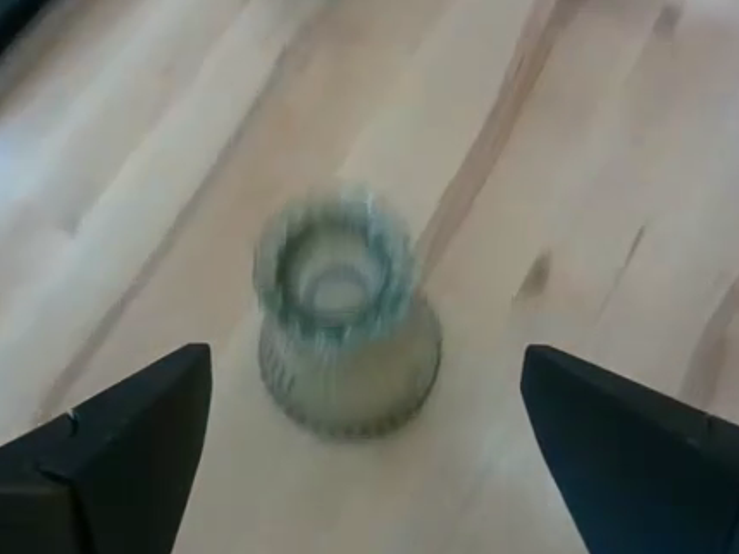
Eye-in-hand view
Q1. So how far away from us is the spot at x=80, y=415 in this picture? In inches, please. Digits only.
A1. 2.8

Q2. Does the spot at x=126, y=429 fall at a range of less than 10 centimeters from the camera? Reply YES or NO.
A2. YES

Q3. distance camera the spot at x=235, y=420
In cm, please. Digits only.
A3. 20.9

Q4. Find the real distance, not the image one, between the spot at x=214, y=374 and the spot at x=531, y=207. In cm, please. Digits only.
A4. 14.5

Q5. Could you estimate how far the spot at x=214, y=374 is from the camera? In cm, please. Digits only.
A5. 21.4

